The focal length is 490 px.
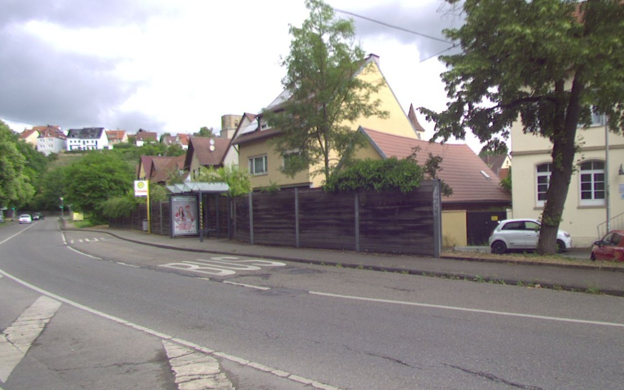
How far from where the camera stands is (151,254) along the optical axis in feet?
65.0

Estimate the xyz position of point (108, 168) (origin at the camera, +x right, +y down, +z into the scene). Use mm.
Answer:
(-19575, -2445, 49785)

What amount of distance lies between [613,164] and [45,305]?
23.1 meters

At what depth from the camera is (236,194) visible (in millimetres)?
21881

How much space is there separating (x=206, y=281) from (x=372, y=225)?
208 inches

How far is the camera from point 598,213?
22369 millimetres

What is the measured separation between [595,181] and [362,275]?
1685 cm

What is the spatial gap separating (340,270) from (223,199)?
46.0 ft

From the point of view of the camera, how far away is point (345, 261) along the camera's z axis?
13.5m

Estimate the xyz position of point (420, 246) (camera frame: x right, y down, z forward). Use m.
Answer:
(3.02, 1.39, 13.40)

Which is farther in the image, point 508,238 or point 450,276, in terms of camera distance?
point 508,238

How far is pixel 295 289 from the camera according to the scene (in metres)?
9.95

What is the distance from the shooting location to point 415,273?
1102cm

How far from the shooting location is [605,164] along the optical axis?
22427 millimetres

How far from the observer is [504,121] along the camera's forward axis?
1579 cm

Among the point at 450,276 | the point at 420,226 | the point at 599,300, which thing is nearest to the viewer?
the point at 599,300

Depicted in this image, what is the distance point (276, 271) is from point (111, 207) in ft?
121

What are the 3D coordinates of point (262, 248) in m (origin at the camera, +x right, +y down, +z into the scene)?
(-1.84, 1.96, 18.74)

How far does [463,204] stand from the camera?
94.2 feet

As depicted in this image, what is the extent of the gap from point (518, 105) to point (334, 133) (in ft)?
18.6

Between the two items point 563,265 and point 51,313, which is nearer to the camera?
point 51,313

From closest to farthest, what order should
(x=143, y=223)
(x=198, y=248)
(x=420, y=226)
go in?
(x=420, y=226) → (x=198, y=248) → (x=143, y=223)

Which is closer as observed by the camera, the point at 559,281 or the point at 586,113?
the point at 559,281
